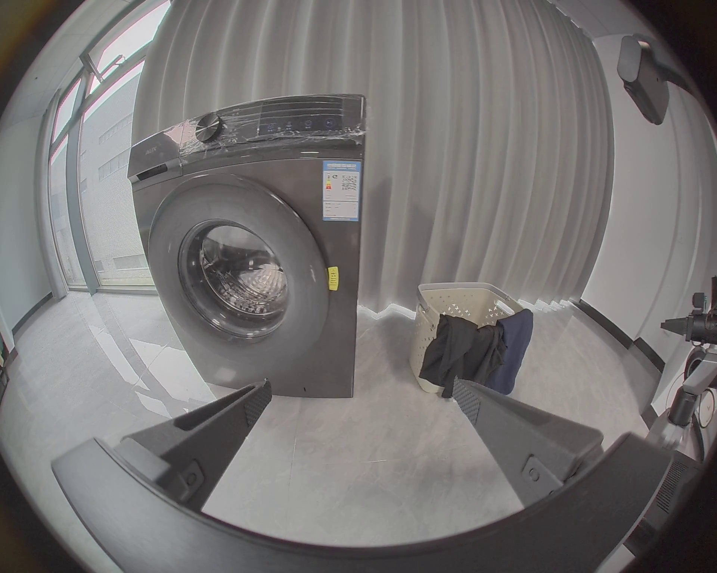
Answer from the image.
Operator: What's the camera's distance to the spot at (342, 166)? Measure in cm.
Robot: Roughly 31.1 cm
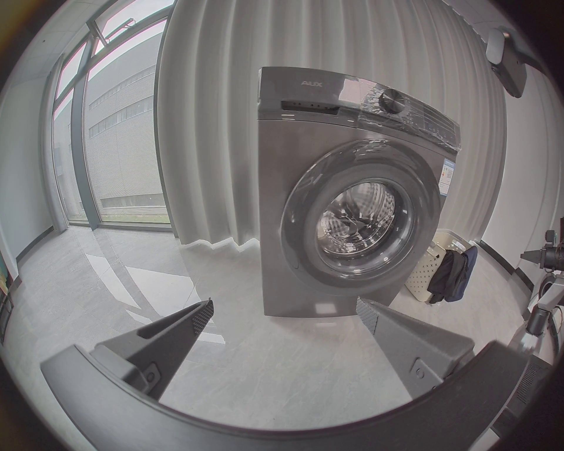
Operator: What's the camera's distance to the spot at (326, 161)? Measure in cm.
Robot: Roughly 29.0 cm
